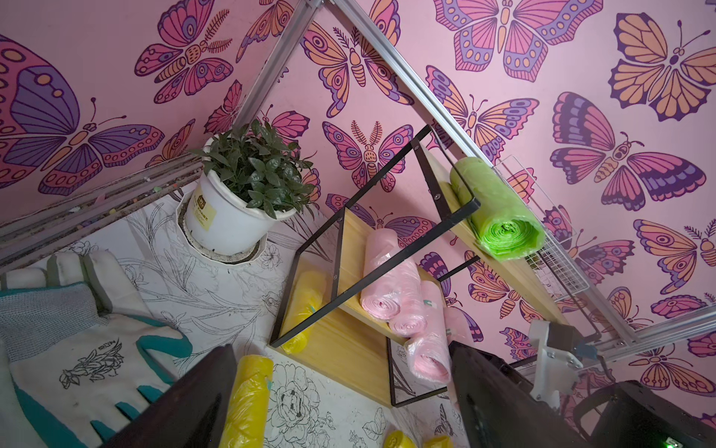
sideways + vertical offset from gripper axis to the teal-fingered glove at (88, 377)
Left: 251 mm / down: 150 mm.
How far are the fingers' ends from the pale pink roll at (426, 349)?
Approximately 281 mm.
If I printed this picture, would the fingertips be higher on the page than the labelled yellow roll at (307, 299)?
No.
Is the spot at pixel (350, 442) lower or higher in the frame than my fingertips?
Lower.
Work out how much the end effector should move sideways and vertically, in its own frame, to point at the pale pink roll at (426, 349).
Right: 106 mm / down: 205 mm.
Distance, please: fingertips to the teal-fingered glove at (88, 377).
Approximately 306 mm.
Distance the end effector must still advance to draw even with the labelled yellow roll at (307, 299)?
Approximately 271 mm.
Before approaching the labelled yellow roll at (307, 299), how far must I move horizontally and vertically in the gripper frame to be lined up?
Left: 69 mm / down: 226 mm.
